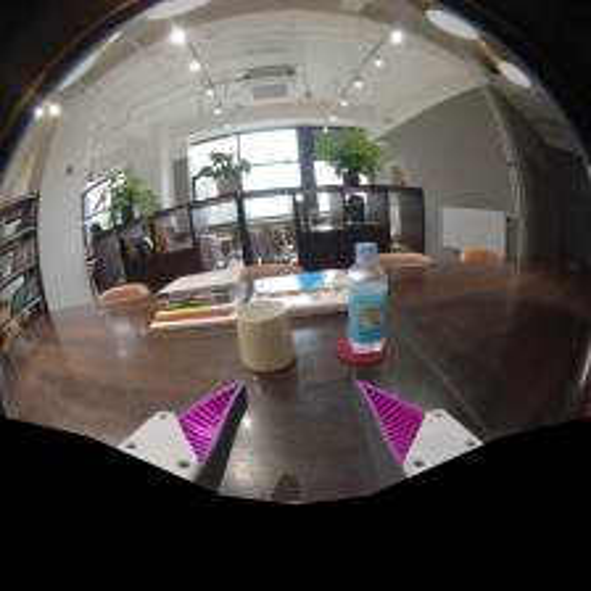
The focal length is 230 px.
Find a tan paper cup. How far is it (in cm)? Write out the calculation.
Location: (265, 339)
Opposite edges: (238, 340), (290, 332)
Apparent span = sqrt((290 - 238)^2 + (340 - 332)^2) = 53 px
Physical span: about 8.0 cm
Depth = focal length * physical span / apparent span = 230 * 8.0 / 53 = 34.7 cm
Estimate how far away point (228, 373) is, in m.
0.346
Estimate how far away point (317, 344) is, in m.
0.407
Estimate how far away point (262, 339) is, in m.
0.326
